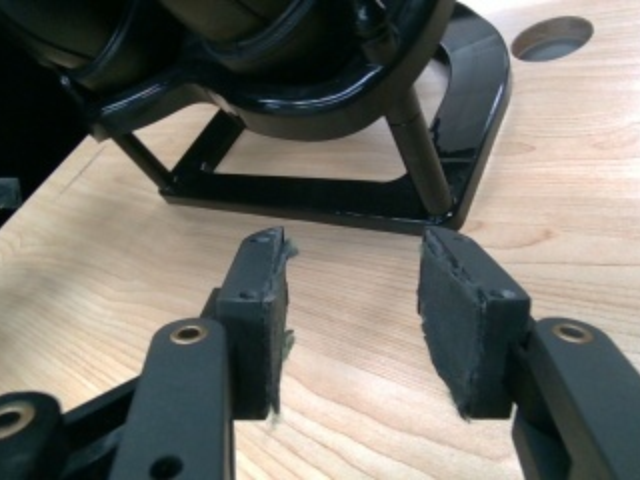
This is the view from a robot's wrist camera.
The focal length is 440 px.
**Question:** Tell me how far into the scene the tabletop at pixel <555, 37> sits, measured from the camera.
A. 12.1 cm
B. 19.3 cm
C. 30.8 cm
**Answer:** C. 30.8 cm

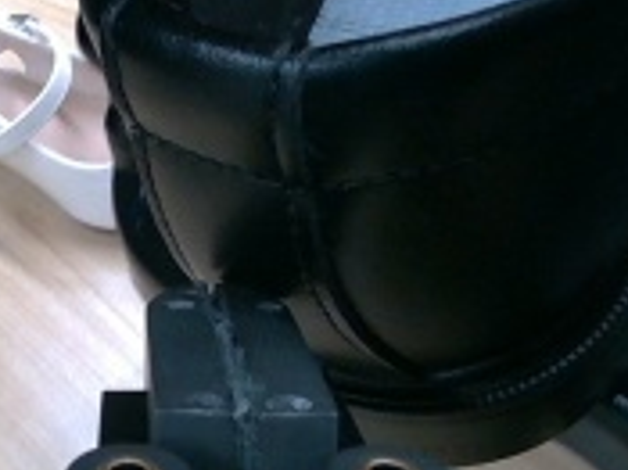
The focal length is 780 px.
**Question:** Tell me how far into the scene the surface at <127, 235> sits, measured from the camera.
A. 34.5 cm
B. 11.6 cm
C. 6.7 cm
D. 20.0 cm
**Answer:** D. 20.0 cm

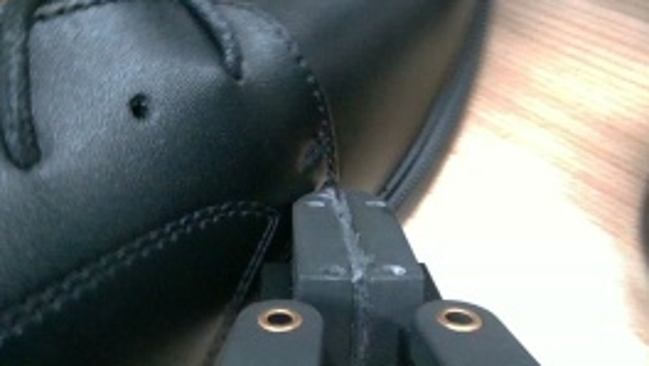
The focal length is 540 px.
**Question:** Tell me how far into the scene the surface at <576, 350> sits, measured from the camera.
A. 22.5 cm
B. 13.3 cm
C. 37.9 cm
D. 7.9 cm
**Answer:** B. 13.3 cm

